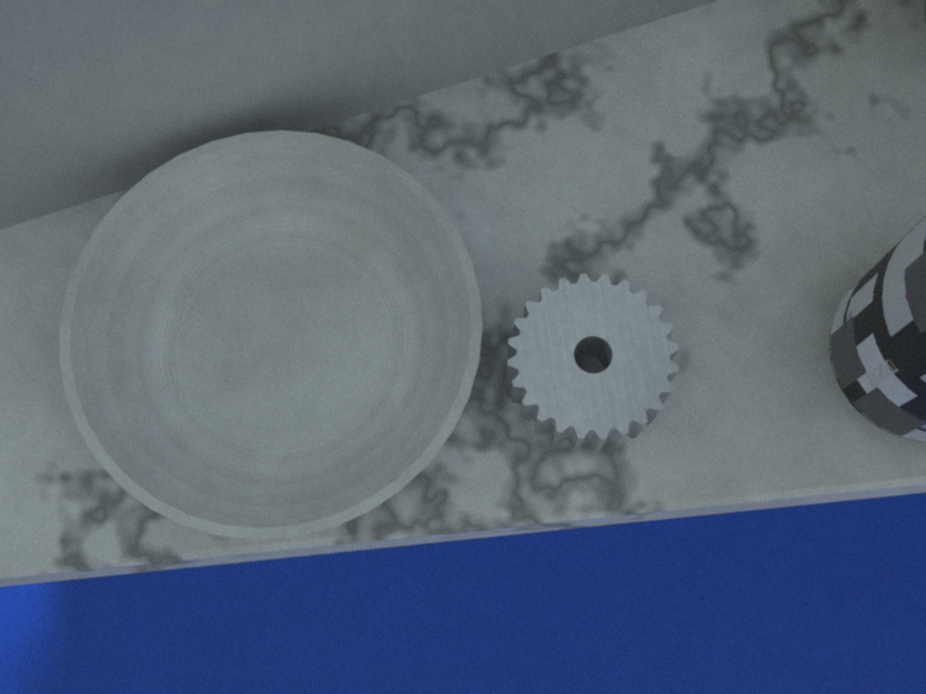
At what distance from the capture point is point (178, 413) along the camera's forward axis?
0.324 meters

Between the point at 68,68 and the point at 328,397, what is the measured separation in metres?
0.112

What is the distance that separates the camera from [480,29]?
32.8cm

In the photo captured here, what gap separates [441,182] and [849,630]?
3.137 ft

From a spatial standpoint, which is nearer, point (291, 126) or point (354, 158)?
point (354, 158)

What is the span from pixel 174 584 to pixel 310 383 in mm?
916

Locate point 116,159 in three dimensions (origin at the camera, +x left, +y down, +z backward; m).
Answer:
(0.101, -0.054, -0.329)

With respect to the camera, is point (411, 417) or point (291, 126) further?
point (291, 126)

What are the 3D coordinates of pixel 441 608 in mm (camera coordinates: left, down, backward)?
(22, 268, -1163)

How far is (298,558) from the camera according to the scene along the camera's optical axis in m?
1.179

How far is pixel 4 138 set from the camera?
0.300 m

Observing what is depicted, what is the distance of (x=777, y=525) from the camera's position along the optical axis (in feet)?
3.858

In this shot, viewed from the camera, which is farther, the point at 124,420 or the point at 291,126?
the point at 291,126

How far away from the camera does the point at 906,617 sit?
1150 mm

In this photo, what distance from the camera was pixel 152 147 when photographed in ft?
1.082

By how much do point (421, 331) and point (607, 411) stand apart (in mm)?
59

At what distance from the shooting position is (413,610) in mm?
1163

